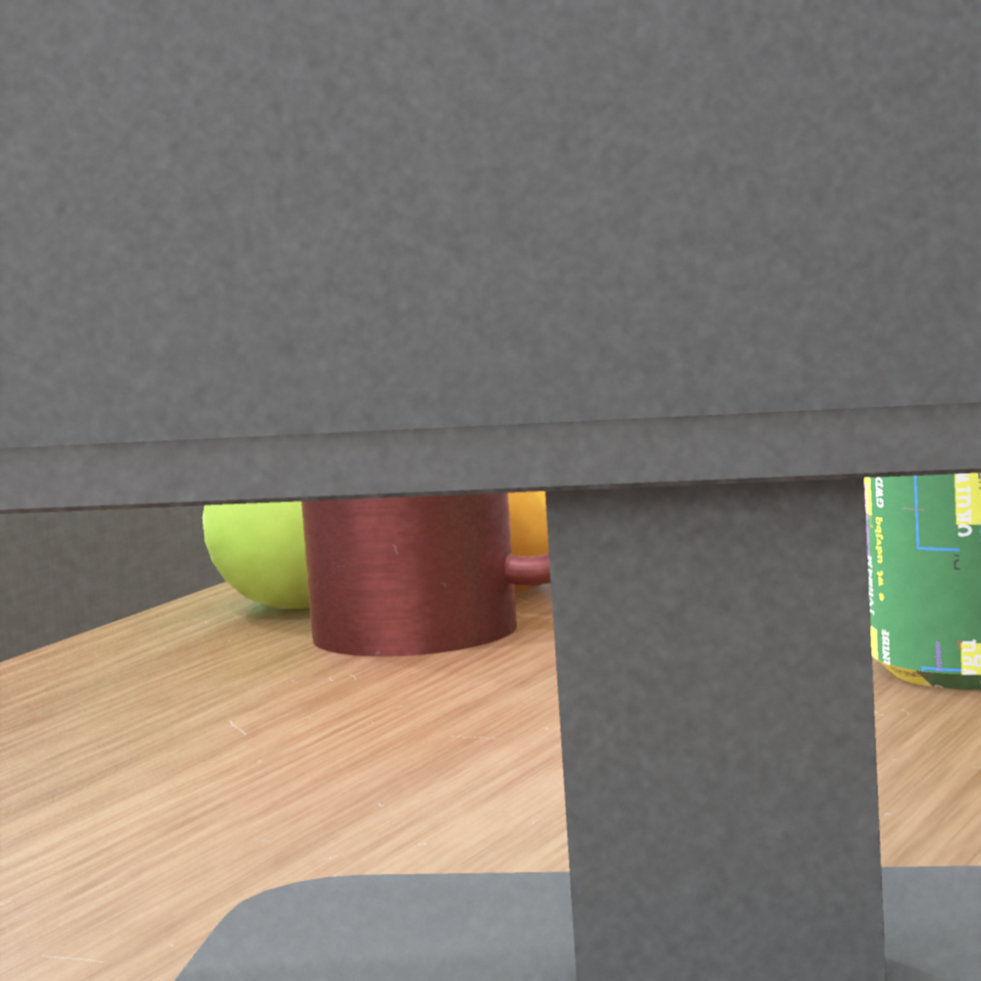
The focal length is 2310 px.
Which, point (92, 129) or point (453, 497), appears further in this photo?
point (453, 497)

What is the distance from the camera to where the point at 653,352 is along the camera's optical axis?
38.5cm

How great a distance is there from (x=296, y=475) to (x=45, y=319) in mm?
52

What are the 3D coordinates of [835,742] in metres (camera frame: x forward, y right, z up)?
(0.402, 0.060, -0.044)

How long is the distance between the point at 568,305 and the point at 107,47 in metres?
0.090

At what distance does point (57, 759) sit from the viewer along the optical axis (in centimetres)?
65.3

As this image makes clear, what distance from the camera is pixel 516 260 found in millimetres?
386

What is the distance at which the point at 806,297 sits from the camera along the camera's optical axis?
0.380 m

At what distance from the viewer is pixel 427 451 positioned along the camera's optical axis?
1.295 feet

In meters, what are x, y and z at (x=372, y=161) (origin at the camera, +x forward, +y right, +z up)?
(0.387, -0.020, 0.055)

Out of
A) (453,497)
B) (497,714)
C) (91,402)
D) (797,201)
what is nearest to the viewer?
(797,201)

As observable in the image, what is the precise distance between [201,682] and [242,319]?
1.168 ft

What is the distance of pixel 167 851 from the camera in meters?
0.562

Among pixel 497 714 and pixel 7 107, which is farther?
pixel 497 714

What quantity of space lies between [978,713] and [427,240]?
0.305 metres

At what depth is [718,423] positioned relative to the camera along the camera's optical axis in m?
0.386

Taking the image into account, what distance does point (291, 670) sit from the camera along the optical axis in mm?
744

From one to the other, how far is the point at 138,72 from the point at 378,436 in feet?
0.242

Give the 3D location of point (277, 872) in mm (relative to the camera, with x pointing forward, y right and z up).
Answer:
(539, -50, -89)

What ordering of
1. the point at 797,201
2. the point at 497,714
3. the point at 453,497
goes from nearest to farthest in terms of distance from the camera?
1. the point at 797,201
2. the point at 497,714
3. the point at 453,497

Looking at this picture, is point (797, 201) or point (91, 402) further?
point (91, 402)

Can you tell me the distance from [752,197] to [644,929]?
0.433 ft

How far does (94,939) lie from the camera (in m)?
0.502
